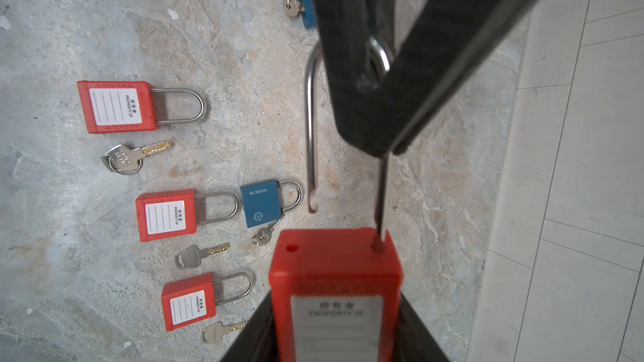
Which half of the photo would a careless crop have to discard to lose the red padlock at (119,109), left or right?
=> left
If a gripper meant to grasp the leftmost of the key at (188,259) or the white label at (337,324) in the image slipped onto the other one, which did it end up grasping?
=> the white label
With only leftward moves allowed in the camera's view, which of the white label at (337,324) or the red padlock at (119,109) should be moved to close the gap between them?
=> the white label
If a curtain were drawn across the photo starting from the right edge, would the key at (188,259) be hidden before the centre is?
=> no
